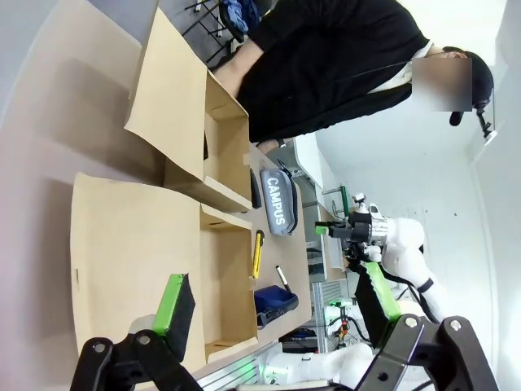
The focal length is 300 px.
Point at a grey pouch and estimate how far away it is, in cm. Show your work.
Position in the image: (278, 182)
Endpoints: (275, 169), (286, 234)
Size in pixels = √((286 − 275)² + (234 − 169)²) = 66 px
Real size ≈ 21.2 cm
Distance = focal length × real size / size in pixels = 300 × 21.2 / 66 = 96.4 cm
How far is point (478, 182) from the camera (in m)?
2.77
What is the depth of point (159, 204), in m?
0.36
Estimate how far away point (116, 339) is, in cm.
25.6
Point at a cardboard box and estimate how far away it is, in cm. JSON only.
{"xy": [180, 105], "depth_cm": 41.5}
